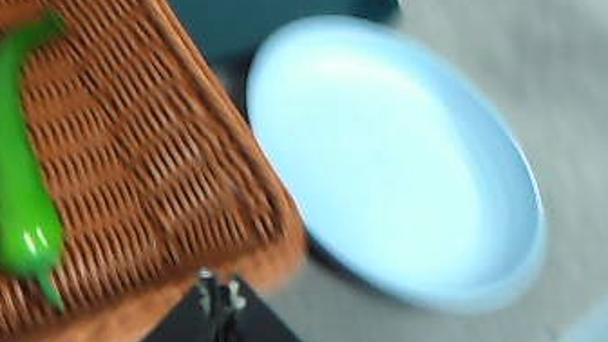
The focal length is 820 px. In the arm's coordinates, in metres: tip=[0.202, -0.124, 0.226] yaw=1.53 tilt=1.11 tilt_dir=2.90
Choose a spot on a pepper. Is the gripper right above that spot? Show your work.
Pepper: at (15, 176)
Going straight down, the gripper lands: below the picture
Offset right in the picture ≈ -0.025 m
Offset up in the picture ≈ 0.143 m
Picture right, in the arm's axes = (cos(yaw), sin(yaw)) = (cos(1.53), sin(1.53)) = (0.041, 0.999)
Picture up, in the arm's axes = (-sin(yaw), cos(yaw)) = (-0.999, 0.041)
Move = offset right × picture right + offset up × picture up = -0.025 × (0.041, 0.999) + 0.143 × (-0.999, 0.041) = (-0.144, -0.019) m
Target = tip + move = (0.202, -0.124) + (-0.144, -0.019) = (0.058, -0.143) m
Distance to move = √((-0.144)² + (-0.019)²) = 0.145 m
Lined up (within 0.02 m)? 0.145 ≥ 0.02, so no
